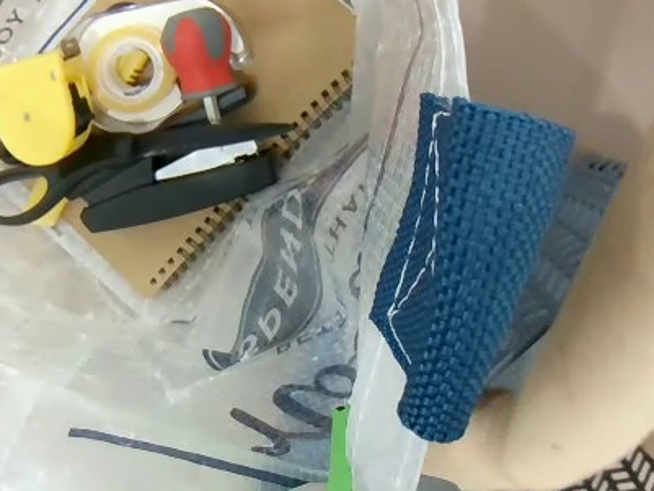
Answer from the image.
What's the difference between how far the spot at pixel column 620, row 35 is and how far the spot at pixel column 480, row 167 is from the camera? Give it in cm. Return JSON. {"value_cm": 24.1}
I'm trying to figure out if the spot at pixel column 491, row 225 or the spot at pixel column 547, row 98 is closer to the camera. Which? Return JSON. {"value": "spot at pixel column 491, row 225"}
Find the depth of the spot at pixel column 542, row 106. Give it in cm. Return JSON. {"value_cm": 33.5}
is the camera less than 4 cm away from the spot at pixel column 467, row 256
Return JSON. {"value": false}
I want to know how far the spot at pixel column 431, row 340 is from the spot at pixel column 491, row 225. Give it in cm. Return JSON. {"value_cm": 2.0}
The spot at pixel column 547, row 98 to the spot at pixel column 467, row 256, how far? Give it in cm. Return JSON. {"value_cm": 28.7}
